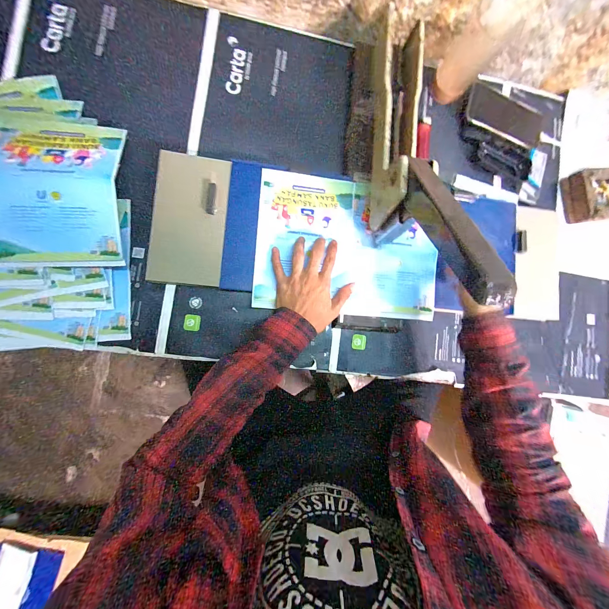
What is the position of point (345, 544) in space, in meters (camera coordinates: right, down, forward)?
(0.044, 0.258, 0.281)

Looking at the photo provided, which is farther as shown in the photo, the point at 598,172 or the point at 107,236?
the point at 598,172

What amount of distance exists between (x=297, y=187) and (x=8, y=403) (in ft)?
5.210

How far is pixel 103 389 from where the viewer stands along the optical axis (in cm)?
116.2

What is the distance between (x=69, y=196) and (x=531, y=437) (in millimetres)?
649

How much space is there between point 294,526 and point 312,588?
0.230 ft

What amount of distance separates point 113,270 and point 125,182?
0.477 ft

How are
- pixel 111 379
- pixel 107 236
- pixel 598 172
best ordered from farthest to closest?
pixel 111 379, pixel 598 172, pixel 107 236

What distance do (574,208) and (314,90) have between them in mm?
542

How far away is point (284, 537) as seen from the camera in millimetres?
288

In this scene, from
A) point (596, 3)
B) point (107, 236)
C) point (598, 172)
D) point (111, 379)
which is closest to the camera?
point (107, 236)

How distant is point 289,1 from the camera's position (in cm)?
45.7

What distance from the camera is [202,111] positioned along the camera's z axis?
449mm

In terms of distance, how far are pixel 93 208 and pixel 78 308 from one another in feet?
0.503

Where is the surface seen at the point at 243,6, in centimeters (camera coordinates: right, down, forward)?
(-10.9, -53.8, 47.3)

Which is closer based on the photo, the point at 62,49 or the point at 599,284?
the point at 62,49

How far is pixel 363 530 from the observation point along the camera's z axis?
0.981 ft

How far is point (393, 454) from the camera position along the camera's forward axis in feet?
1.385

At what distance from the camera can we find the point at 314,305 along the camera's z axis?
380mm

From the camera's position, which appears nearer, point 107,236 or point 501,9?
point 107,236

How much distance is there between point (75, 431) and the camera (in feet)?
3.939

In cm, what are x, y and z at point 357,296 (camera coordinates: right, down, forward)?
(9.0, -1.4, 43.8)

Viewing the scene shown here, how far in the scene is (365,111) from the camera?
0.451 meters
